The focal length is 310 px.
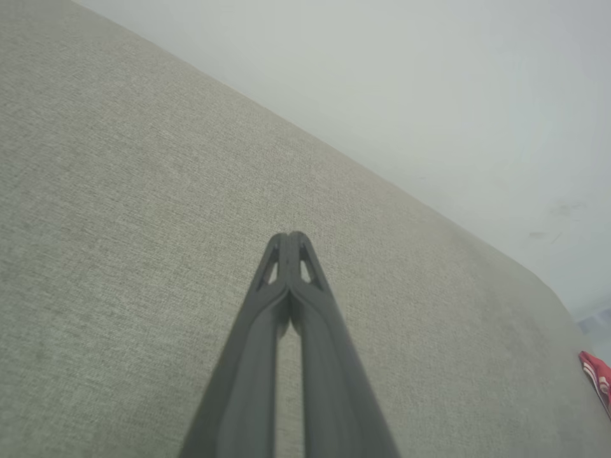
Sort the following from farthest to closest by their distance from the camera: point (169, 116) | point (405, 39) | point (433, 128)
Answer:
point (433, 128) > point (405, 39) > point (169, 116)

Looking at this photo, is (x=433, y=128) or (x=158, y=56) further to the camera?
(x=433, y=128)

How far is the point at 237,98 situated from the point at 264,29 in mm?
223

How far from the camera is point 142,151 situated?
24.6 centimetres

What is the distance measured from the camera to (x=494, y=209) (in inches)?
30.16

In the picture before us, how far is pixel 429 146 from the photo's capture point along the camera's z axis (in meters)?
0.669

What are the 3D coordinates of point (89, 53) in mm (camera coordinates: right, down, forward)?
(-217, -177, 300)

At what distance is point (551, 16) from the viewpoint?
497 mm

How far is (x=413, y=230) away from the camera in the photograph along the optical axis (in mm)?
415

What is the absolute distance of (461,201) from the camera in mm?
757

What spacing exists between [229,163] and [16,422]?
0.228 meters

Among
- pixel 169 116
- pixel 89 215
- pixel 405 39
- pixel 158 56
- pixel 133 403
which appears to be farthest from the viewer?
pixel 405 39

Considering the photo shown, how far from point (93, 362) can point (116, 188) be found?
0.374 feet

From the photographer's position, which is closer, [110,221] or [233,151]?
[110,221]

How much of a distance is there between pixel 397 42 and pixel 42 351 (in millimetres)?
625

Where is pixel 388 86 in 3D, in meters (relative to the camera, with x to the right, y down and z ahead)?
(0.159, -0.275, 0.591)

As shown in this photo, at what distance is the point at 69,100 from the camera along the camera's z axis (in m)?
0.240

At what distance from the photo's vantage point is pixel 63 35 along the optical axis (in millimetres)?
297

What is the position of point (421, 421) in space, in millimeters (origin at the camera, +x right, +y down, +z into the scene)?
(86, 144, 235)

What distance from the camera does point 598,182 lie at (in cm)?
69.6

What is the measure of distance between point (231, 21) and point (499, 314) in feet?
2.043

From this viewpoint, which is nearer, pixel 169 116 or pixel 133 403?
pixel 133 403

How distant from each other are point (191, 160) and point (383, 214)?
238mm
